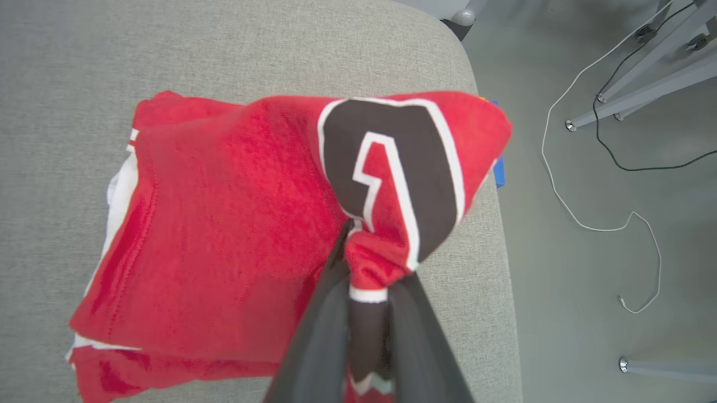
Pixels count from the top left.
distance from camera to the spot at pixel (54, 109) - 178 millimeters.
the spot at pixel (470, 276) vs the garment located at (223, 223) farther - The spot at pixel (470, 276).
the spot at pixel (520, 200) distance from lens - 959 millimeters.
depth to the spot at pixel (98, 207) - 171 millimeters.
measured depth of the spot at pixel (168, 309) - 151 millimeters.
estimated depth of the spot at pixel (59, 269) - 159 millimeters.
viewer distance to the spot at pixel (192, 191) - 156 millimeters.
